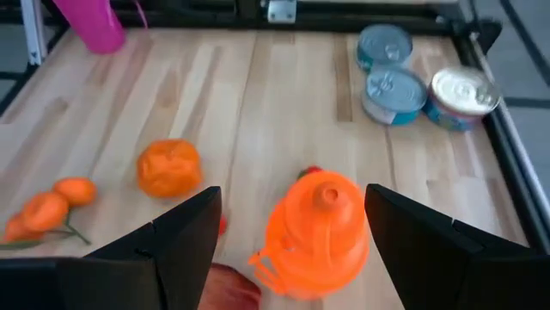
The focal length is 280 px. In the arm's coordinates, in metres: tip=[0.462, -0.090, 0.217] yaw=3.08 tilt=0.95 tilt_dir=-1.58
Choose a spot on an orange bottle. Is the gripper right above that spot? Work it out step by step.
Orange bottle: pixel (315, 250)
Where the gripper would land: (299, 239)
Error right in the image ≈ 0.009 m
Error up in the image ≈ -0.005 m
Image right, in the arm's axes = (cos(yaw), sin(yaw)) = (cos(3.08), sin(3.08)) = (-0.998, 0.062)
Image up, in the arm's axes = (-sin(yaw), cos(yaw)) = (-0.062, -0.998)
Move = error right × image right + error up × image up = 0.009 × (-0.998, 0.062) + (-0.005) × (-0.062, -0.998) = (-0.009, 0.006) m
Target = tip + move = (0.462, -0.090) + (-0.009, 0.006) = (0.453, -0.084) m
Length of the move = √((-0.009)² + 0.006²) = 0.011 m
Lined up (within 0.02 m)? 0.011 < 0.02, so yes
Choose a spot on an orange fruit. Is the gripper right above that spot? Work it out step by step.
Orange fruit: pixel (75, 188)
Where the gripper would land: (299, 239)
Error right in the image ≈ -0.254 m
Error up in the image ≈ 0.100 m
Image right, in the arm's axes = (cos(yaw), sin(yaw)) = (cos(3.08), sin(3.08)) = (-0.998, 0.062)
Image up, in the arm's axes = (-sin(yaw), cos(yaw)) = (-0.062, -0.998)
Move = error right × image right + error up × image up = -0.254 × (-0.998, 0.062) + 0.100 × (-0.062, -0.998) = (0.247, -0.116) m
Target = tip + move = (0.462, -0.090) + (0.247, -0.116) = (0.709, -0.206) m
Length of the move = √(0.247² + (-0.116)²) = 0.273 m
Lined up (within 0.02 m)? 0.273 ≥ 0.02, so no
